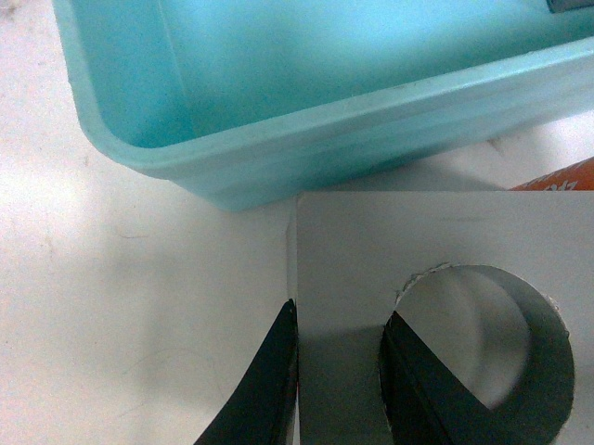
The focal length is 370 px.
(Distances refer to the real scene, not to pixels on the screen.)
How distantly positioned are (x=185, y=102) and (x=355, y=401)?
15.1 cm

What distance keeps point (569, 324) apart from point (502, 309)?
1.7 cm

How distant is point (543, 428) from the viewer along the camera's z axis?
0.094 metres

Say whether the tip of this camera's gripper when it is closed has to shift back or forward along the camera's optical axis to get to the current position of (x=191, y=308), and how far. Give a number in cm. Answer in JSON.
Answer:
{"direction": "forward", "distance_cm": 6.4}

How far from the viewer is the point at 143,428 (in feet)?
0.510

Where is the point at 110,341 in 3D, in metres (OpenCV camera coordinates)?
(-0.081, 0.050, 0.161)

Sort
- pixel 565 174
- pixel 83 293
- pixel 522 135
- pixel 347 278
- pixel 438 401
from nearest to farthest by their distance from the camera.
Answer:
pixel 438 401
pixel 347 278
pixel 565 174
pixel 83 293
pixel 522 135

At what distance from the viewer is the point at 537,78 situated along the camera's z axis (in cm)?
8.7

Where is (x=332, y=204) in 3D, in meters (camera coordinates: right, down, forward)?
(0.009, -0.006, 0.090)

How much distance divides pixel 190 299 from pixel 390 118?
4.77 inches

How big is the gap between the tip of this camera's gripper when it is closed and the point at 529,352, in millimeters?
60

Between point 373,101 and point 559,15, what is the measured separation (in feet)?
0.655

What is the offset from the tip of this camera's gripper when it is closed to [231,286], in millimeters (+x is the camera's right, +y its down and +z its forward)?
(-38, 5, 66)

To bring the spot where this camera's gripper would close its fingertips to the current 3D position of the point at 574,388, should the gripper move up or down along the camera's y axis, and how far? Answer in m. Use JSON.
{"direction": "down", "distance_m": 0.019}

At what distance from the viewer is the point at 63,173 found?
17.2cm

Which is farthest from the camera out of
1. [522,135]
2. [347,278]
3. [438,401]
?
[522,135]

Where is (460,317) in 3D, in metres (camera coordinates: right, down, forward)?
(0.048, 0.026, 0.108)

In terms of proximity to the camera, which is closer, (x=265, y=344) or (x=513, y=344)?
(x=265, y=344)

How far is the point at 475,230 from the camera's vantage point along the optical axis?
9.2cm

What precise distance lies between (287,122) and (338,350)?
53mm

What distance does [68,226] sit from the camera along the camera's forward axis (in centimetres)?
16.8

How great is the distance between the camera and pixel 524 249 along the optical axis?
92 millimetres

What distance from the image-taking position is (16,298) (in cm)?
16.2

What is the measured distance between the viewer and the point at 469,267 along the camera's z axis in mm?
106

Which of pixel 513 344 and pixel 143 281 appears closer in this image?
pixel 513 344

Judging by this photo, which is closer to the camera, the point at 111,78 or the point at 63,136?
the point at 111,78

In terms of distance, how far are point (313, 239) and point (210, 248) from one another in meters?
0.092
